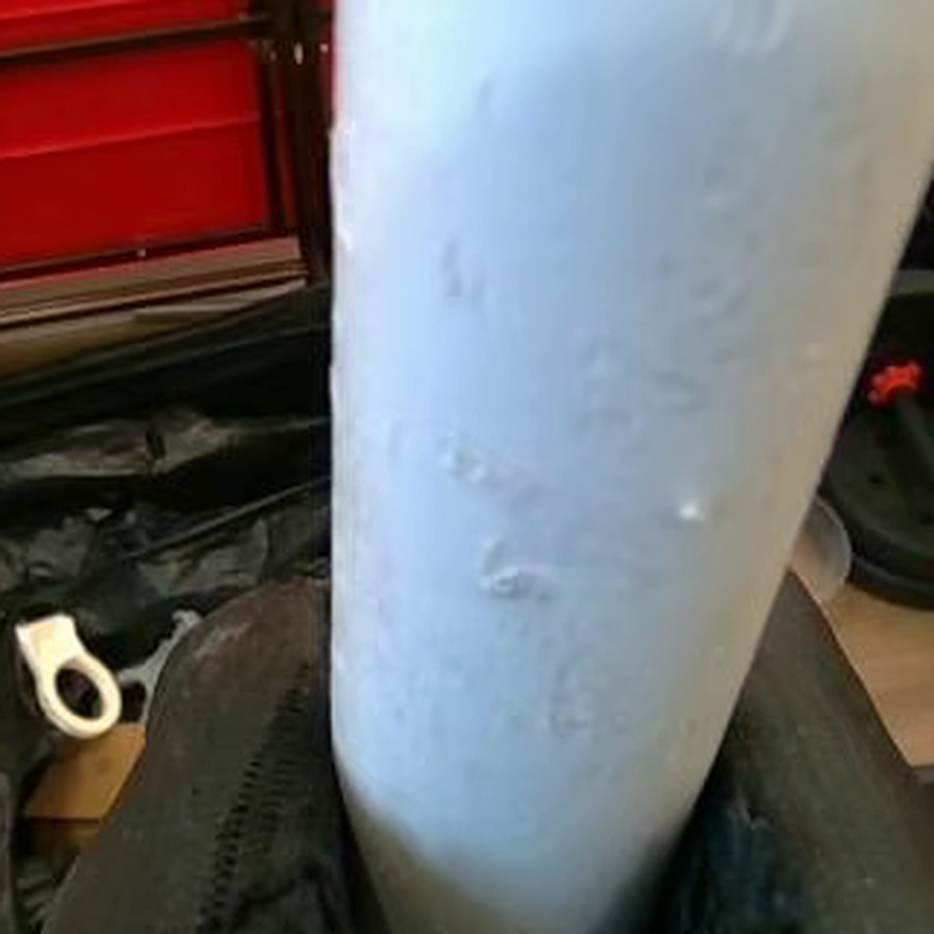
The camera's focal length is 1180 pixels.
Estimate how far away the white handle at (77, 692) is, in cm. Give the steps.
True size ≈ 8.7 cm
Edge pixels: (42, 621), (98, 733)
Apparent size = √((98 - 42)² + (733 - 621)²) = 125 px
Distance from the camera = focal length · true size / apparent size = 1180 · 8.7 / 125 = 82.1 cm
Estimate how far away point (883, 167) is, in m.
0.065
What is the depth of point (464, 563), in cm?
6.9
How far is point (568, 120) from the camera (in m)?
0.062
